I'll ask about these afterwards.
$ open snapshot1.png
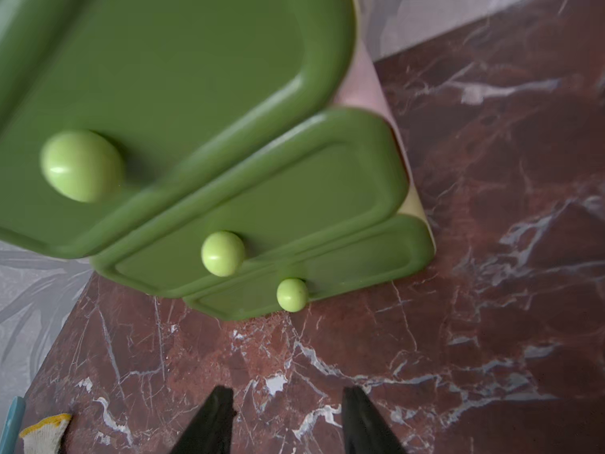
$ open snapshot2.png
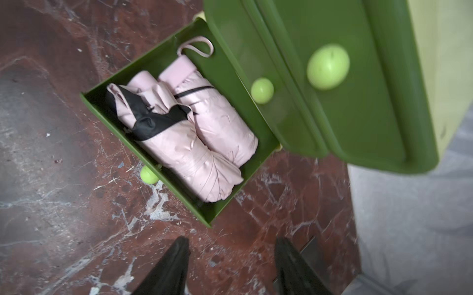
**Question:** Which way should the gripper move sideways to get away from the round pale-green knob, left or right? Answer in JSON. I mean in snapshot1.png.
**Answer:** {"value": "right"}

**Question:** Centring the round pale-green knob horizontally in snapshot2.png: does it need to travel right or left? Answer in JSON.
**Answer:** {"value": "left"}

